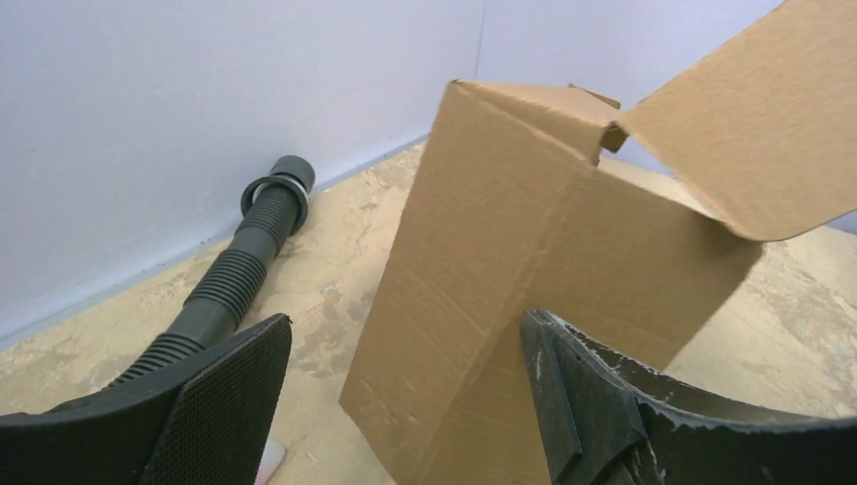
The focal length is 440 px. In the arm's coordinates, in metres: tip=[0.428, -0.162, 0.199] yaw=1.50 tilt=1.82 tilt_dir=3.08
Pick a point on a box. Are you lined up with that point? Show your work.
Box: at (534, 229)
Where the gripper would land if lowered vertically: (407, 427)
Offset right in the picture ~ 0.037 m
Offset up in the picture ~ 0.009 m
Picture right, in the arm's axes = (cos(yaw), sin(yaw)) = (cos(1.50), sin(1.50)) = (0.071, 0.997)
Picture up, in the arm's axes = (-sin(yaw), cos(yaw)) = (-0.997, 0.071)
Move = offset right * picture right + offset up * picture up = 0.037 * (0.071, 0.997) + 0.009 * (-0.997, 0.071) = (-0.006, 0.038) m
New position = tip + move = (0.428, -0.162) + (-0.006, 0.038) = (0.422, -0.124) m
Distance to move = sqrt((-0.006)**2 + 0.038**2) = 0.038 m
Lined up (within 0.02 m)? 0.038 >= 0.02, so no
